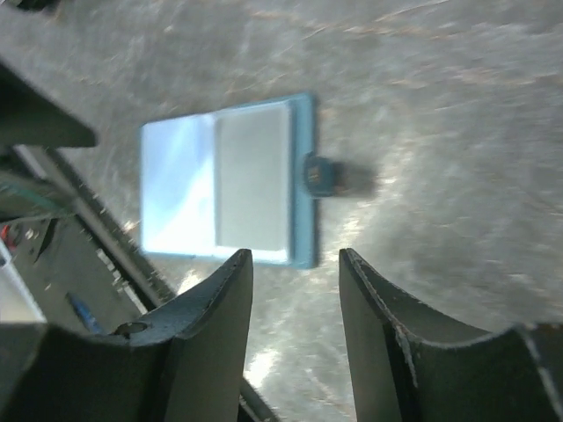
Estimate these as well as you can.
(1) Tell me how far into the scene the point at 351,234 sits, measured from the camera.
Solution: I'd say 21.2 centimeters.
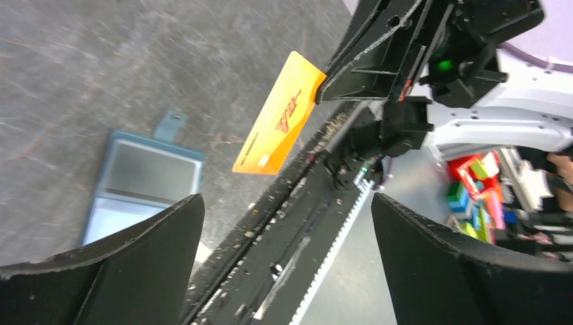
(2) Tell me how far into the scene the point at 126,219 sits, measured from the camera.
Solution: I'd say 29.4 centimeters.
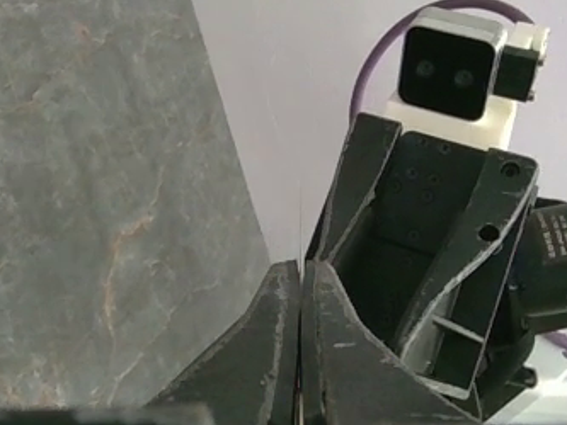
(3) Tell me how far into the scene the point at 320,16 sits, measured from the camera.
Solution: I'd say 77.5 centimeters.
